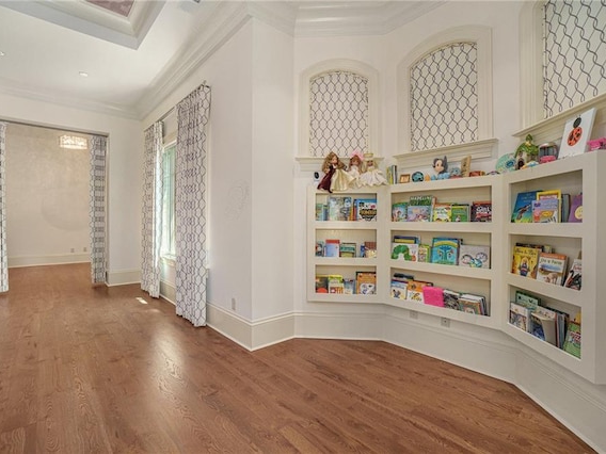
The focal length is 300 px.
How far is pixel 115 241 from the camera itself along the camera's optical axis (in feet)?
18.4

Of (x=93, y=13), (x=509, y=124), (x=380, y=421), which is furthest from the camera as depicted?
(x=93, y=13)

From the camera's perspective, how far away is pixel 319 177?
3083 mm

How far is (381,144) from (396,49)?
935mm

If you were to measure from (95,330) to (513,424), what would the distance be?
3870 mm

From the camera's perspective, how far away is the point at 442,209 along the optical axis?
262cm

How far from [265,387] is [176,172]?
3.12 metres

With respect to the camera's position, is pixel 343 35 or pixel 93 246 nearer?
pixel 343 35

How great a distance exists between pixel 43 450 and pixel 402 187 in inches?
120

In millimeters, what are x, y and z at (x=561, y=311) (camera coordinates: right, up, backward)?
(1660, -544, -1926)

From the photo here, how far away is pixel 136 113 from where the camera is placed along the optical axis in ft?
18.6

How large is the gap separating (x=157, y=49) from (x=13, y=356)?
11.9 feet

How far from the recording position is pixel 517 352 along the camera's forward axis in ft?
7.28

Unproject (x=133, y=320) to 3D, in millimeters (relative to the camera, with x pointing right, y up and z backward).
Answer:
(-2096, -1156, -3680)

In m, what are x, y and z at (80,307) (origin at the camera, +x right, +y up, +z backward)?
(-3.14, -1.14, -4.18)

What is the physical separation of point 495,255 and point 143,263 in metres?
5.18

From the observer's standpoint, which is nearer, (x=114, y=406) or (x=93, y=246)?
(x=114, y=406)

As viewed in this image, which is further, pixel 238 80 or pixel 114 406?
pixel 238 80

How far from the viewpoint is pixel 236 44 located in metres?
3.05

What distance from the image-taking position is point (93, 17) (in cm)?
336

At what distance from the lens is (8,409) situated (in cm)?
191

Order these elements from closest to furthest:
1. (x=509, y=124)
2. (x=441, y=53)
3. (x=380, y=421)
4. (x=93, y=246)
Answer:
(x=380, y=421) < (x=509, y=124) < (x=441, y=53) < (x=93, y=246)

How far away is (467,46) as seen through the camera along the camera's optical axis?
8.38ft
